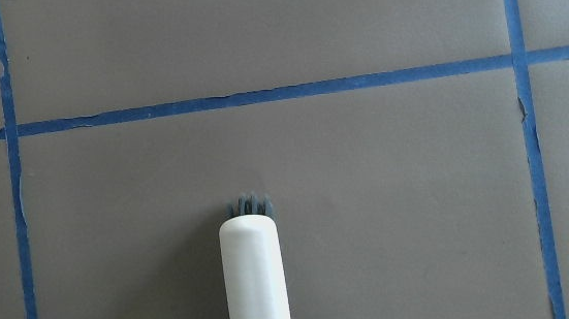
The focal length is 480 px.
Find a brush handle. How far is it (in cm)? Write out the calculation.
Position in the image: (257, 301)
Edges: (227, 289), (284, 281)
Size in pixels = √((284 - 227)² + (289 - 281)²) = 58 px
Physical size ≈ 3.8 cm
Distance = focal length × physical size / size in pixels = 480 × 3.8 / 58 = 31.4 cm
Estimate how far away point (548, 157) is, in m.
0.358
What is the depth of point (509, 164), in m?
0.360
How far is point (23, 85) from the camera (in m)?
0.387
